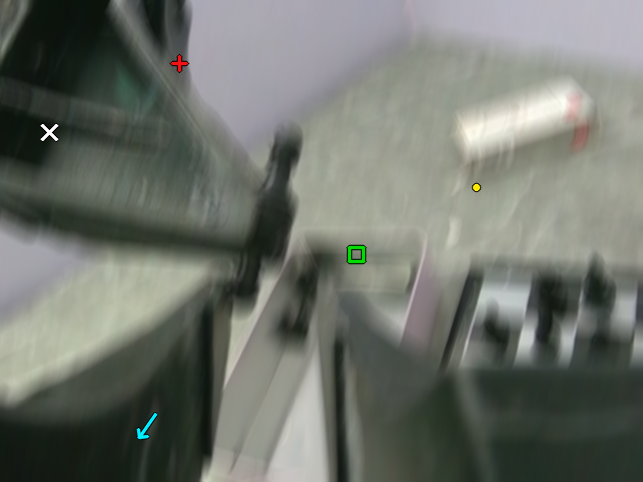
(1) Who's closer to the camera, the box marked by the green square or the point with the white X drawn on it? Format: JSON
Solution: {"estimate": "point with the white X drawn on it"}
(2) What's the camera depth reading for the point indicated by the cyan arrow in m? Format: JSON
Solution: {"estimate_m": 0.074}
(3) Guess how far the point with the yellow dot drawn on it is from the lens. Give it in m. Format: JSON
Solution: {"estimate_m": 0.514}
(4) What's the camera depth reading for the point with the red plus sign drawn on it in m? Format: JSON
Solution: {"estimate_m": 0.189}
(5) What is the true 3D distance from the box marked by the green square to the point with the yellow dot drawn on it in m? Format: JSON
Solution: {"estimate_m": 0.143}
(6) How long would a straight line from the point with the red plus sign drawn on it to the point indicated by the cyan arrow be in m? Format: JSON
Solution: {"estimate_m": 0.147}
